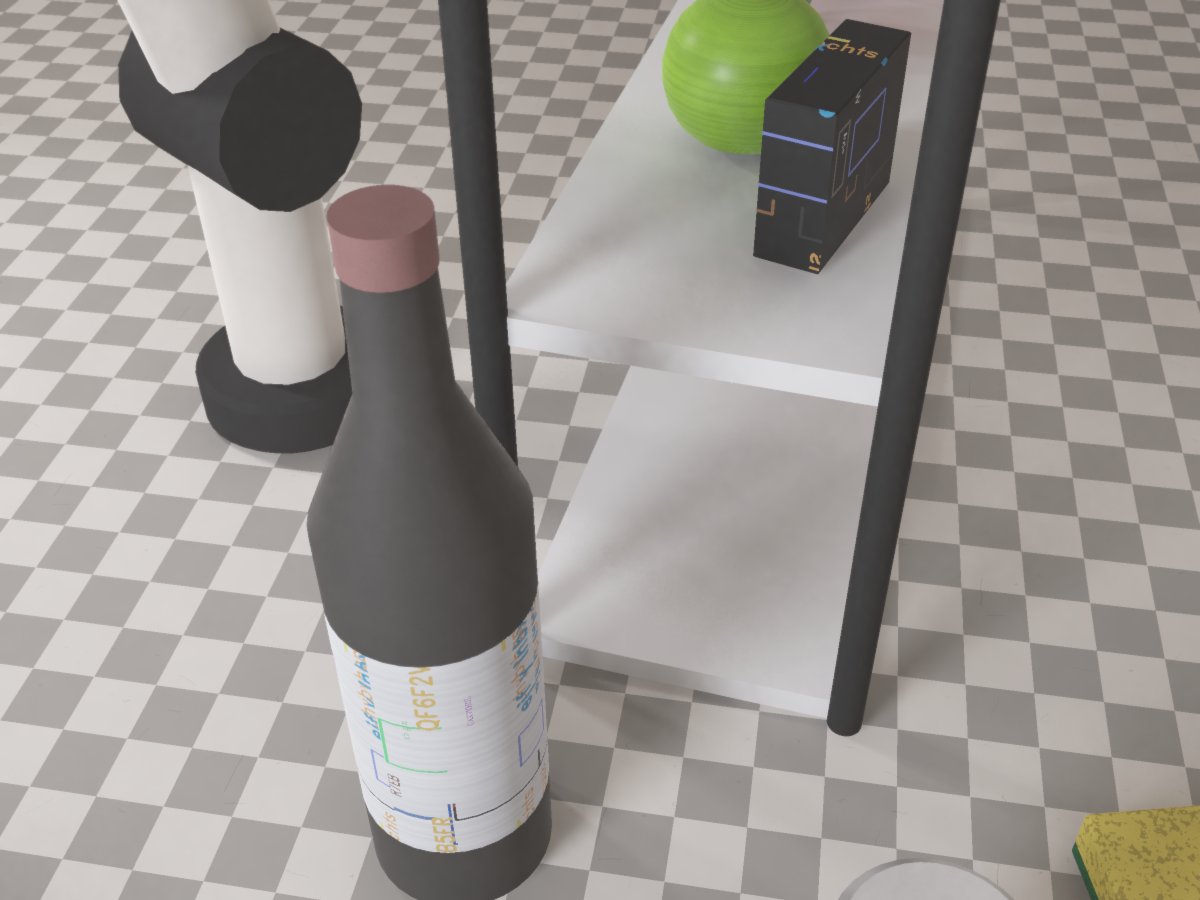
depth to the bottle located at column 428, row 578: 418 millimetres
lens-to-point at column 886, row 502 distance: 509 millimetres
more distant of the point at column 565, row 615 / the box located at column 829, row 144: The point at column 565, row 615
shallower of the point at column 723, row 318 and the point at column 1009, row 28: The point at column 723, row 318
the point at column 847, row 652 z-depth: 569 millimetres
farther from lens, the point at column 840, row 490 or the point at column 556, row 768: The point at column 840, row 490
